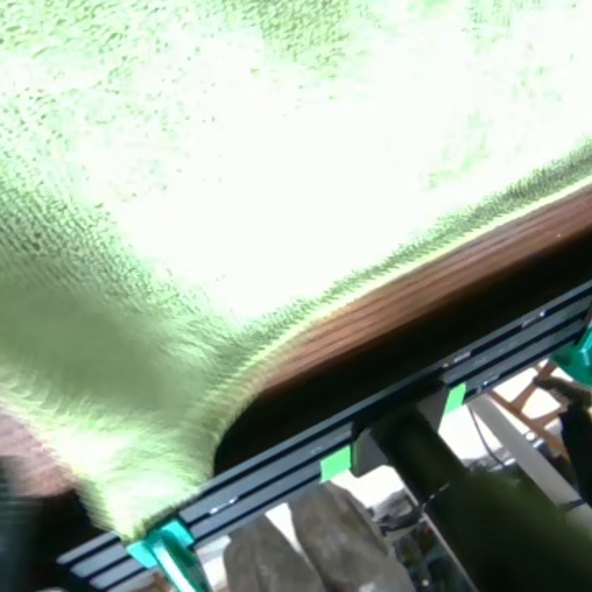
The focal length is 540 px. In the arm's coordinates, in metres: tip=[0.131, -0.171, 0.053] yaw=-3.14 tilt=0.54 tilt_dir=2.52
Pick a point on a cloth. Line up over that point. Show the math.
Cloth: pixel (119, 180)
Where the gripper would land: (113, 266)
Gap right in the picture ≈ 0.005 m
Gap up in the picture ≈ 0.025 m
Picture right, in the arm's axes = (cos(yaw), sin(yaw)) = (cos(-3.14), sin(-3.14)) = (-1.000, -0.002)
Picture up, in the arm's axes = (-sin(yaw), cos(yaw)) = (0.002, -1.000)
Move = gap right × picture right + gap up × picture up = 0.005 × (-1.000, -0.002) + 0.025 × (0.002, -1.000) = (-0.005, -0.025) m
Goal = tip + move = (0.131, -0.171) + (-0.005, -0.025) = (0.126, -0.196) m
Length of the move = √((-0.005)² + (-0.025)²) = 0.025 m
Already lined up (within 0.02 m)? 0.025 ≥ 0.02, so no
